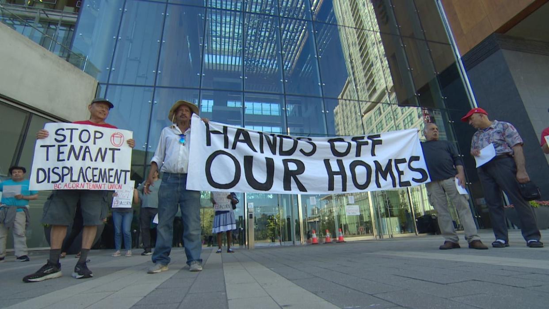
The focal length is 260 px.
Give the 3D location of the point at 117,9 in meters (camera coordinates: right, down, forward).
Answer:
(-6.68, -6.16, 11.15)

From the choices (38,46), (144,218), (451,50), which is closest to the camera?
(144,218)

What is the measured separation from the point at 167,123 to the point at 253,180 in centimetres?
747

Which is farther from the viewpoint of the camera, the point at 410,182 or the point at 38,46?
the point at 38,46

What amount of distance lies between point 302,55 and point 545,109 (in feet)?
34.6

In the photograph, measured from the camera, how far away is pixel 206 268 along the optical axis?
3.37 metres

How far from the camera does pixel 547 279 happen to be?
1.66 metres

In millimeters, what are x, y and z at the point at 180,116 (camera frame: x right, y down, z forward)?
(-1295, -530, 3615)

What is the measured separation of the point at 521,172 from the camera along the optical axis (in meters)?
3.67

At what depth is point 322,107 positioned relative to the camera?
11.8m

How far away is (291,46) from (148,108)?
710 cm

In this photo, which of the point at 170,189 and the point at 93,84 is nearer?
the point at 170,189

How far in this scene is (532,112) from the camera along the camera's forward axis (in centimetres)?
1075

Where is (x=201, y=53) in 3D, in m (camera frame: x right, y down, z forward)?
(-3.29, -4.58, 11.88)

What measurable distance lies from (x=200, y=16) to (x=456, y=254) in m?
13.1

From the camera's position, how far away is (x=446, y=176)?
4.17 m

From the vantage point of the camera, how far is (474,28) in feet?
41.4

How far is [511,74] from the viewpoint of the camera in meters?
11.2

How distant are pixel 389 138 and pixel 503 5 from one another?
1162 cm

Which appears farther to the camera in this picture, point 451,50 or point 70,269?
point 451,50

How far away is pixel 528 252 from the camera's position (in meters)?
2.97

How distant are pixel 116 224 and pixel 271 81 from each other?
8.33 metres

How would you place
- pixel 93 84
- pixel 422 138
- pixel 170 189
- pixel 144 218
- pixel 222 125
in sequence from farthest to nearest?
pixel 422 138 > pixel 93 84 > pixel 144 218 > pixel 222 125 > pixel 170 189
